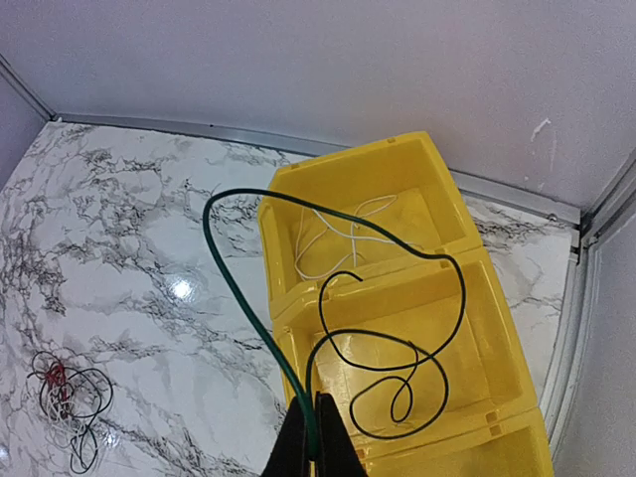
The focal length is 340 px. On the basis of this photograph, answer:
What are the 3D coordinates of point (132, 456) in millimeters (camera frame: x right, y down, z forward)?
(-192, 238, 284)

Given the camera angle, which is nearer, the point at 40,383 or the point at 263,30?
the point at 263,30

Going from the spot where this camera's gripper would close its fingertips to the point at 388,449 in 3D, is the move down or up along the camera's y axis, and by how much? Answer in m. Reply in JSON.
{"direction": "down", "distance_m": 0.083}

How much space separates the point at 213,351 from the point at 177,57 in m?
0.352

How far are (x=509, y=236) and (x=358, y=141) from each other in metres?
0.201

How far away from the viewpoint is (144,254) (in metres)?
0.399

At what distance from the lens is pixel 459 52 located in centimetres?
23.1

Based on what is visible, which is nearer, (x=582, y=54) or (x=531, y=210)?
(x=582, y=54)

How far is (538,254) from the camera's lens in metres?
0.286

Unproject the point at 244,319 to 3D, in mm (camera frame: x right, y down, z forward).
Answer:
(-64, 83, 330)

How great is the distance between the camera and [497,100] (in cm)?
25.4

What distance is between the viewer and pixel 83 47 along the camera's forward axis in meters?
0.409

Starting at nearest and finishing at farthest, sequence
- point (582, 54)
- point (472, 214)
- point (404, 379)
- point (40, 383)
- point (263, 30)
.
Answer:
point (582, 54) < point (404, 379) < point (263, 30) < point (472, 214) < point (40, 383)

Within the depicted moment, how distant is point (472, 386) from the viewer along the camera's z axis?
0.821 feet

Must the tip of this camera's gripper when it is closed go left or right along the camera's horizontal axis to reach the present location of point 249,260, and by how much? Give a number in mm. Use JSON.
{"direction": "left", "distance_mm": 64}

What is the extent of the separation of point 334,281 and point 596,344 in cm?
29.0

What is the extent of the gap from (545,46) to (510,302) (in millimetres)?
222

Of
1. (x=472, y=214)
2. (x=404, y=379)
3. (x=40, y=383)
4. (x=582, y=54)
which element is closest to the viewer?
(x=582, y=54)

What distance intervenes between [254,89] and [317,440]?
387 mm

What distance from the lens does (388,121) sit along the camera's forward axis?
13.51 inches

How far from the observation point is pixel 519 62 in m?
0.210

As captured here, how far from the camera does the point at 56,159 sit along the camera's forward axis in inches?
23.12

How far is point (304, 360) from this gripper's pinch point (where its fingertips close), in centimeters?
18.3

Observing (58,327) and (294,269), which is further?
(58,327)

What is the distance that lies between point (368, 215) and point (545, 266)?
18.9 cm

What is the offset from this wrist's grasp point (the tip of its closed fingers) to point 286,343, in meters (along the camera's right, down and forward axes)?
(-0.020, 0.034, 0.172)

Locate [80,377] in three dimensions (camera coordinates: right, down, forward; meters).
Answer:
(-0.288, 0.178, 0.341)
